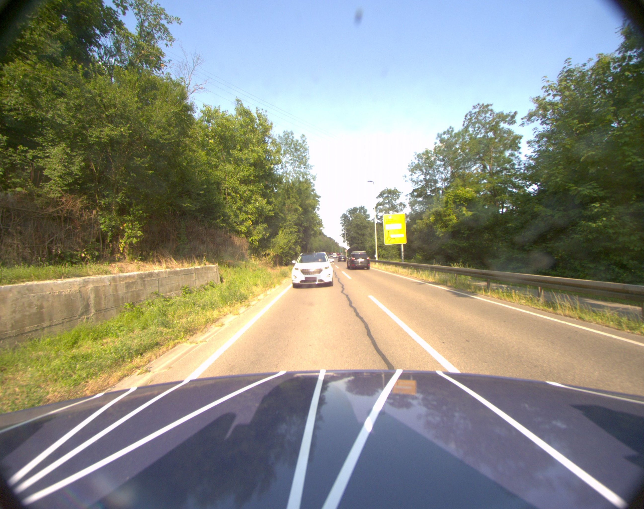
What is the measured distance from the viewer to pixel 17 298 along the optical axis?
350 cm

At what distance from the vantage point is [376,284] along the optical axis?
38.4 feet

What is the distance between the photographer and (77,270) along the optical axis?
5.87 m

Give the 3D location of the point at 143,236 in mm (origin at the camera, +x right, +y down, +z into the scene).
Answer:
(-6730, -781, 8483)

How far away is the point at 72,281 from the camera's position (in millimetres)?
4586

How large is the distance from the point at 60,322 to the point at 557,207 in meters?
17.0

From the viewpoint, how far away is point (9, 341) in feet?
11.0

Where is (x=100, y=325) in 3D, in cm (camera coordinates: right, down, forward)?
(-465, 142, 472)

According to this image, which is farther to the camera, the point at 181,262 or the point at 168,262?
the point at 181,262

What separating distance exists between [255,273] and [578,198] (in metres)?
16.2

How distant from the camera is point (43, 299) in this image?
3.81 m

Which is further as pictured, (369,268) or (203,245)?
(369,268)

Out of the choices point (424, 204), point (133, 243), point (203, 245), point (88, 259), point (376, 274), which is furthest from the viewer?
point (424, 204)

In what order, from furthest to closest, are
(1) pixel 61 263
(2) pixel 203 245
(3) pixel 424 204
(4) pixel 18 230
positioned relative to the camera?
(3) pixel 424 204
(2) pixel 203 245
(1) pixel 61 263
(4) pixel 18 230

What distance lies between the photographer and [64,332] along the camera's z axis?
4036 millimetres

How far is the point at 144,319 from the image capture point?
4596mm

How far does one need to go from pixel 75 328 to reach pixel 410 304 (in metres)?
7.93

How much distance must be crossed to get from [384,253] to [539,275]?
29863mm

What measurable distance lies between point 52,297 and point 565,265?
1574 centimetres

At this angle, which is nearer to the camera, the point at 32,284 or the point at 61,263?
the point at 32,284

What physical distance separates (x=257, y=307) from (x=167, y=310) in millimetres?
2520

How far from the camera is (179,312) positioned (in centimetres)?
605

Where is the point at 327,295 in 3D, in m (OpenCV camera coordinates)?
(0.18, 1.54, 8.96)
